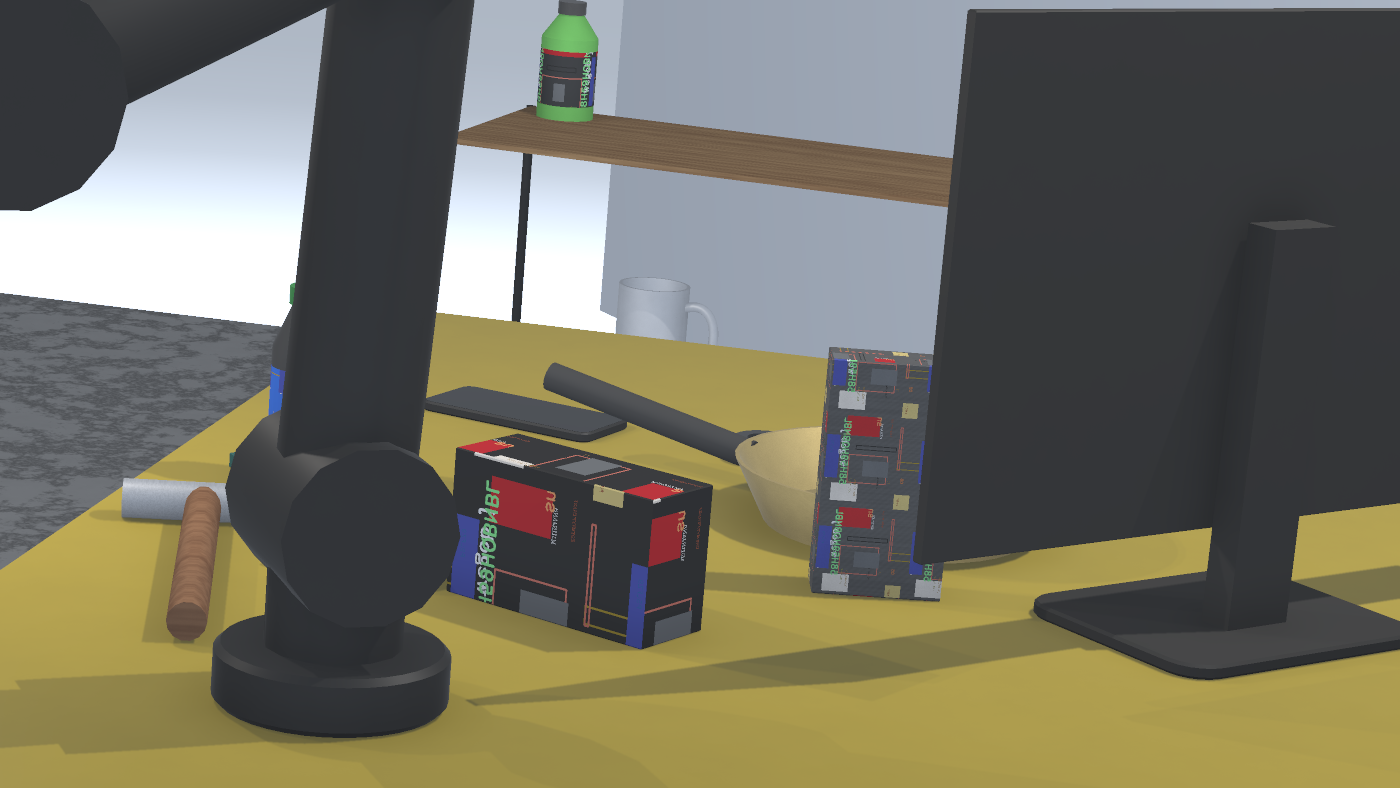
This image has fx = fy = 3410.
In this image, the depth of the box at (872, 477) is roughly 2.28 m.
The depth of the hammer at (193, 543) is 2.20 m.
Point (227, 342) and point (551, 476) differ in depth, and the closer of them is point (551, 476).
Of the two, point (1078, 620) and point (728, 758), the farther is point (1078, 620).
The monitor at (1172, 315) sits 2.19 m from the camera.
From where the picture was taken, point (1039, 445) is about 2.15 m away.
